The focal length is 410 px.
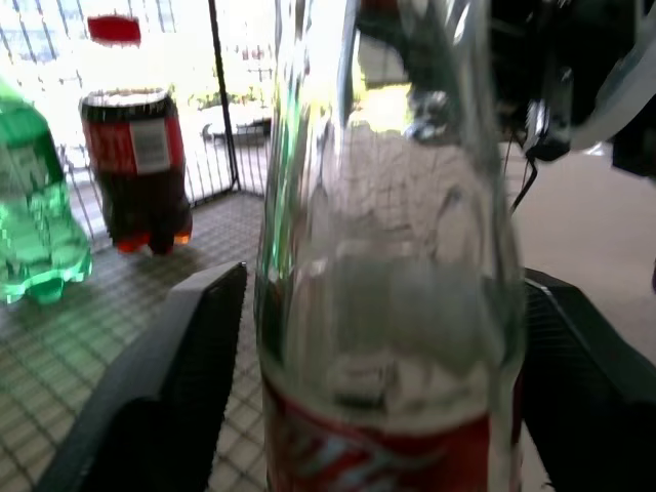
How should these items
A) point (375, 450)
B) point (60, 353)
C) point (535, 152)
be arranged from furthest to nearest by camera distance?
point (60, 353)
point (535, 152)
point (375, 450)

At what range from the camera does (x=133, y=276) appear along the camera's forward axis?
289 millimetres

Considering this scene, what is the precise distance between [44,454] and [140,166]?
0.18 meters

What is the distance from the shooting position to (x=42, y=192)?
23.3 centimetres

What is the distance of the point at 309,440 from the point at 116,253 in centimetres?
29.8

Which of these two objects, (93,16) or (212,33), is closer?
(93,16)

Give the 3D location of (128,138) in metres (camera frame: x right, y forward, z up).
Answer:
(-0.130, 0.261, 0.068)

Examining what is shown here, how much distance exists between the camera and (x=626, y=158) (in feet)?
0.53

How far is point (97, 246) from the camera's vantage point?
319 mm

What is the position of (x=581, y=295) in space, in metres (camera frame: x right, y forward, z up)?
(0.045, 0.072, -0.009)

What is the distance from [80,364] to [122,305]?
0.169 feet

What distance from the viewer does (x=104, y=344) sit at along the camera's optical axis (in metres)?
0.23

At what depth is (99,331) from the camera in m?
0.23

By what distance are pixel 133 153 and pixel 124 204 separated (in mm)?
39

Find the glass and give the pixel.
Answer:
(390,306)

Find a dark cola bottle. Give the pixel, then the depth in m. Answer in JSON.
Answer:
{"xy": [134, 165], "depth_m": 0.270}

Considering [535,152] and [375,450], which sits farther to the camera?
[535,152]

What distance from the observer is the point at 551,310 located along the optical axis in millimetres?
71

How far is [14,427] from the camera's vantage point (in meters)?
0.18
